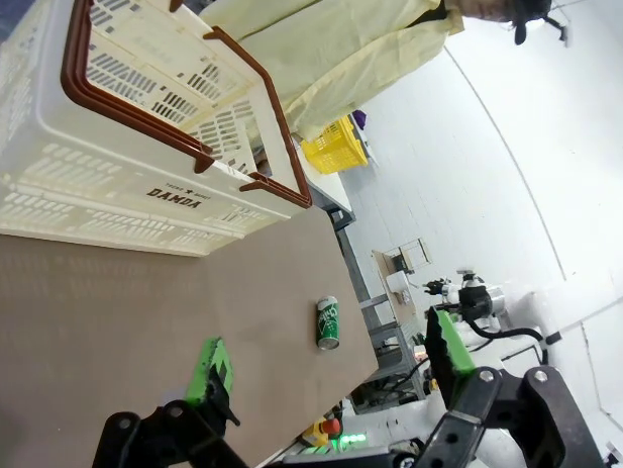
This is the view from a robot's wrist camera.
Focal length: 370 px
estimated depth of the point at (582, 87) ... 3.474 metres
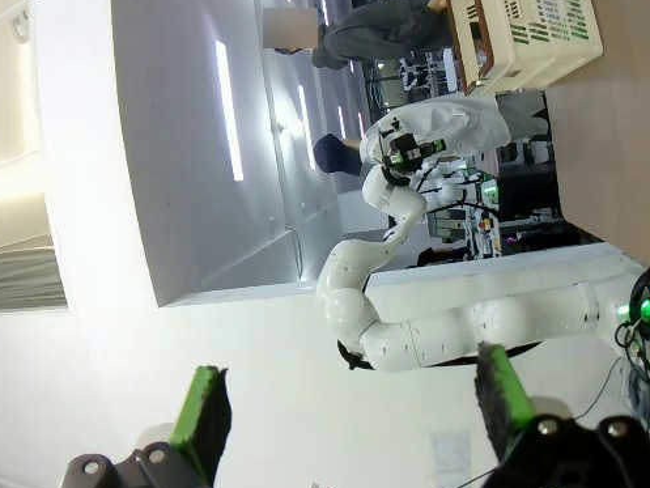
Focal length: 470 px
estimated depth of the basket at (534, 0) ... 0.641 metres
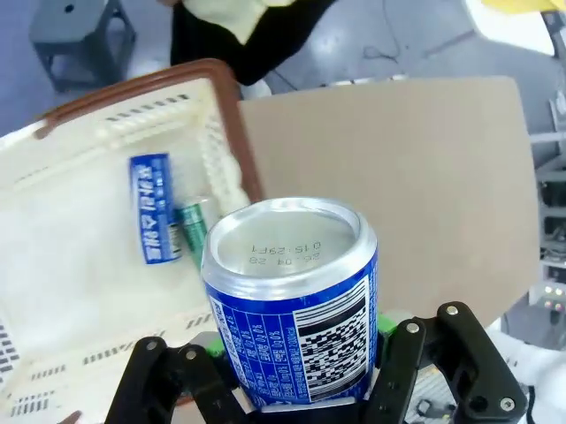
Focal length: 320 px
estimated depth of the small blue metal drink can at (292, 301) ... 0.079 metres
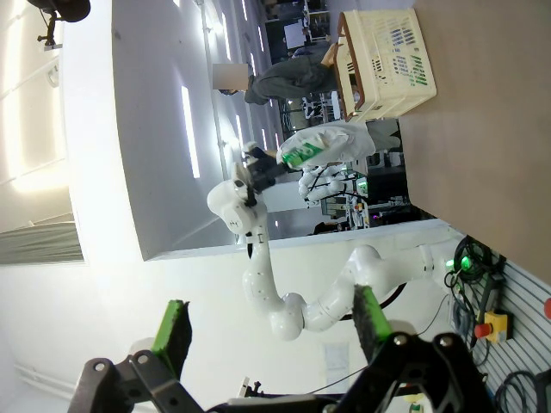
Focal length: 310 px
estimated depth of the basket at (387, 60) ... 0.672 metres
